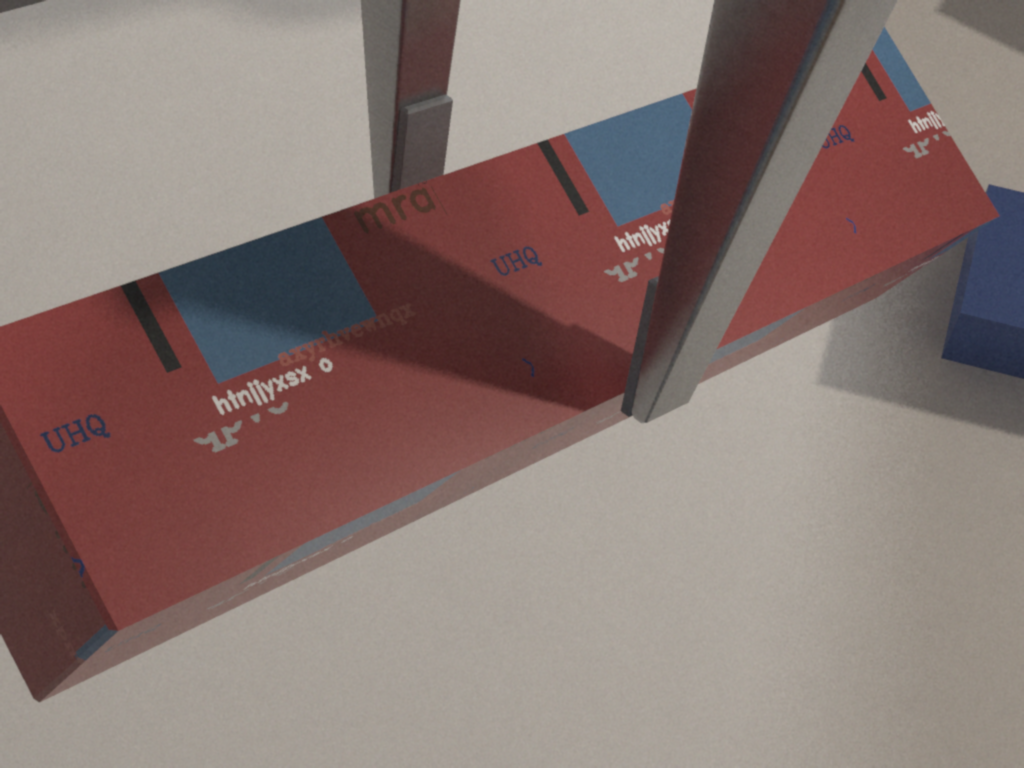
What is the distance between the camera and the box at (398, 362)? Reply in plain English.
Answer: Close to 278 mm.
Report the depth value at the surface at (805, 67). Reply in plain English.
Answer: Somewhere near 243 mm.
Next, the distance between the box at (398, 362) and the surface at (1023, 234). Reply in plain English.
Answer: ~341 mm
